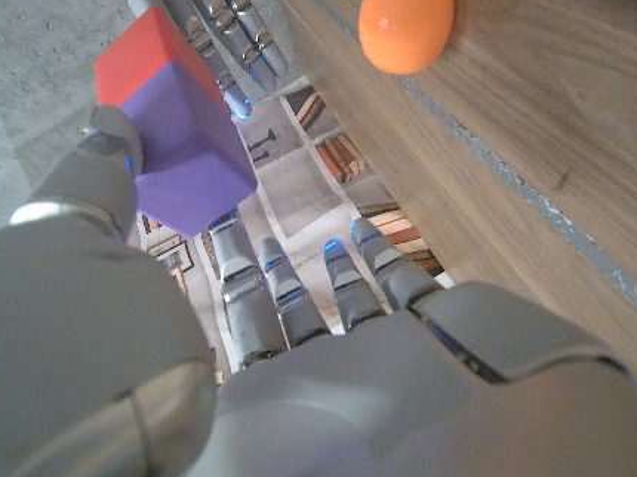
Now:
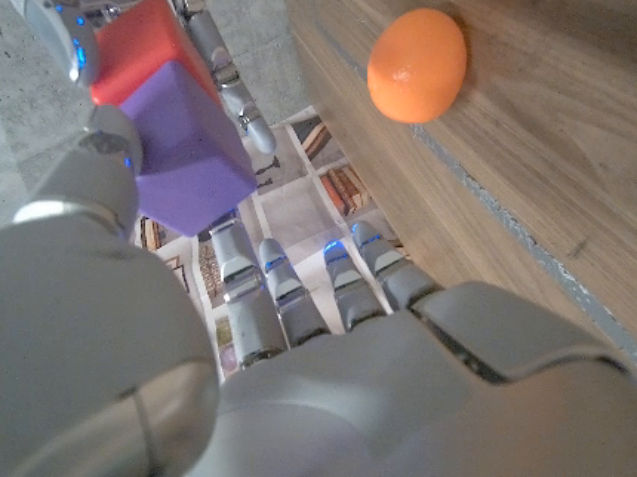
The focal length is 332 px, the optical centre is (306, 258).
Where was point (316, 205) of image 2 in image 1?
[313, 174]
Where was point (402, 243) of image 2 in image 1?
[399, 206]
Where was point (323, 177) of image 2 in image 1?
[319, 146]
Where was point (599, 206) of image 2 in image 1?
[578, 136]
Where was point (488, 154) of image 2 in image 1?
[477, 101]
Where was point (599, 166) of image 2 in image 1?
[577, 96]
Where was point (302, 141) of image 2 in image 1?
[297, 112]
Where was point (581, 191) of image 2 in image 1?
[562, 124]
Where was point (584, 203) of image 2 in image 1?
[565, 135]
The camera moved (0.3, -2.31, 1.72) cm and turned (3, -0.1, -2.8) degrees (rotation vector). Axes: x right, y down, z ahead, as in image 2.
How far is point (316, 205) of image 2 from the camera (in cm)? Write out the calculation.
In image 1: (313, 174)
Lens distortion: small, but non-square pixels can throw off triangulation
Estimated depth ≈ 71.9 cm
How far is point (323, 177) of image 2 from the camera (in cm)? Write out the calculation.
In image 1: (319, 146)
Lens distortion: small, but non-square pixels can throw off triangulation
Estimated depth ≈ 76.2 cm
